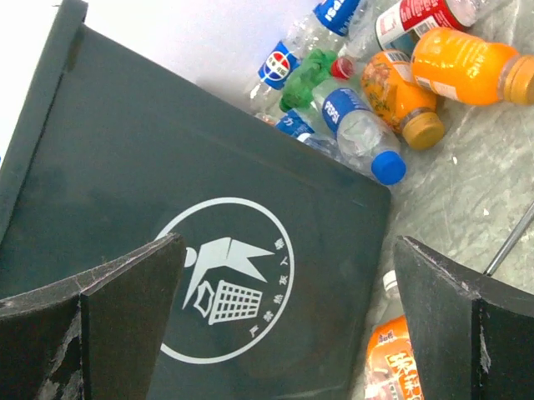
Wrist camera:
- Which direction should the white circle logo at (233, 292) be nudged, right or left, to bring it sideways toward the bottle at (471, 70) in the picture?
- right
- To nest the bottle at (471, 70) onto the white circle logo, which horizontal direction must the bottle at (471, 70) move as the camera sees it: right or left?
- left
